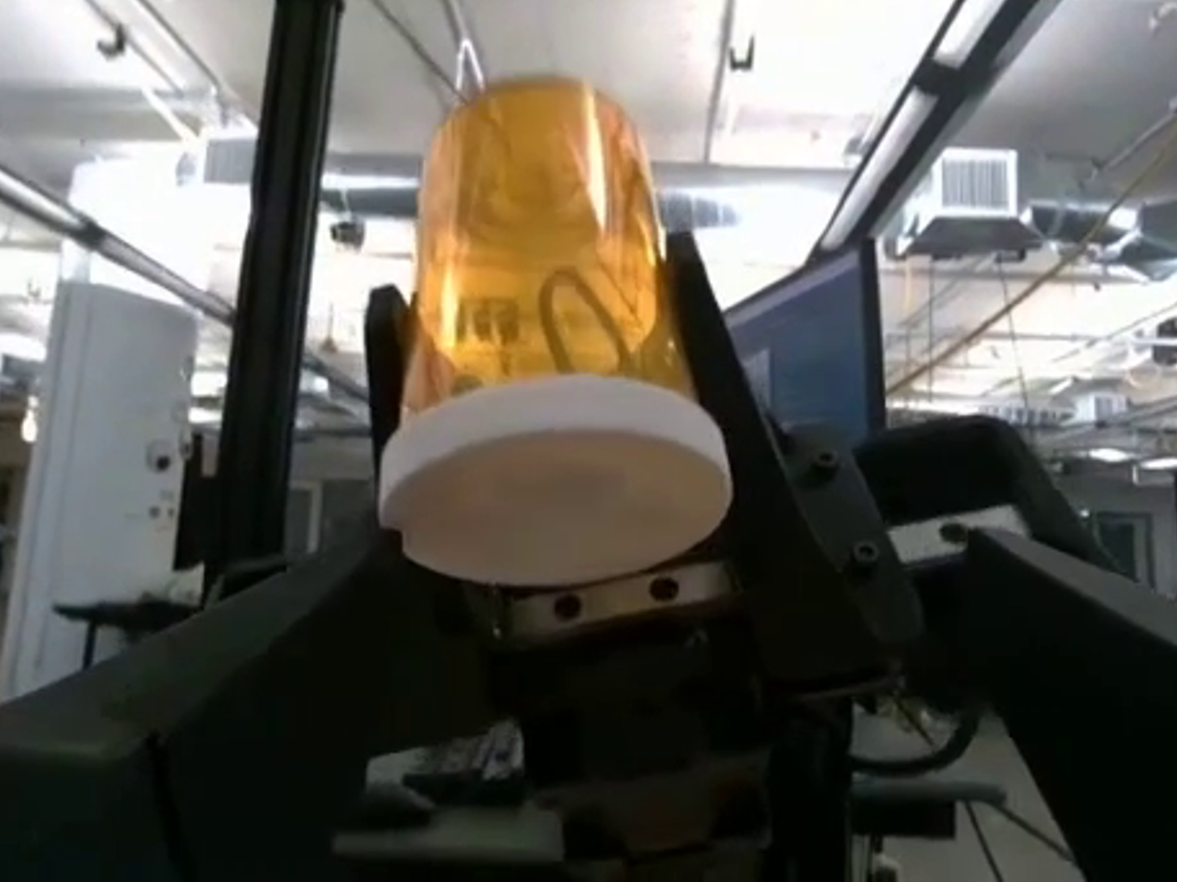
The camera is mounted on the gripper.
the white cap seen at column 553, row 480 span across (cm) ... 4.1
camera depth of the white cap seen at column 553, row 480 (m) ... 0.098
